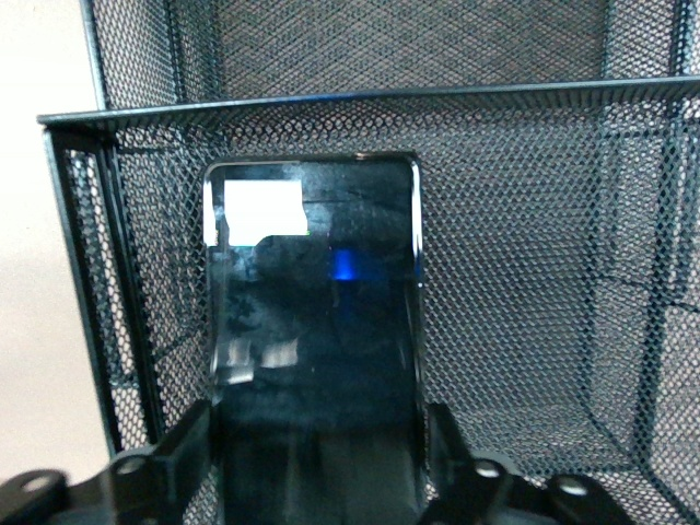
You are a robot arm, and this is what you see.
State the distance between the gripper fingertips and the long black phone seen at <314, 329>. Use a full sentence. The long black phone seen at <314, 329> is located 1.8 in from the end effector's fingertips.
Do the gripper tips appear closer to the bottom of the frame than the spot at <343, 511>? No.
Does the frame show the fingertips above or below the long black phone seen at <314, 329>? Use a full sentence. In the frame, the fingertips are below the long black phone seen at <314, 329>.
